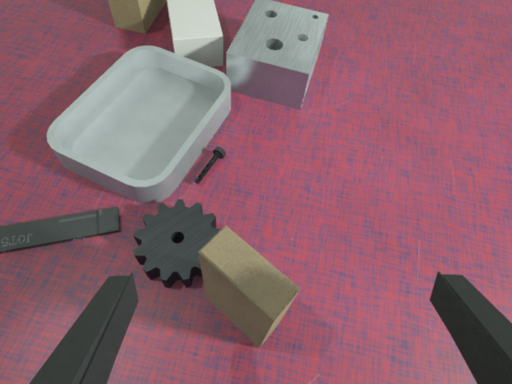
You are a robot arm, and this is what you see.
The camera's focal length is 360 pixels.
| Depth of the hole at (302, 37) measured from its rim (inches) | 0.2 in |
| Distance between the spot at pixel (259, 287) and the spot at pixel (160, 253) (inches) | 3.5 in |
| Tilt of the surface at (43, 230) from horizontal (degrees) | 0° |
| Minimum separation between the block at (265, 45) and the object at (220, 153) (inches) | 2.5 in |
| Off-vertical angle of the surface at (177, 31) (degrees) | 90° |
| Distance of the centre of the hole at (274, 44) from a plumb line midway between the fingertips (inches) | 8.2 in |
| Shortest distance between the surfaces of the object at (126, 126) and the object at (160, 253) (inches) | 0.4 in |
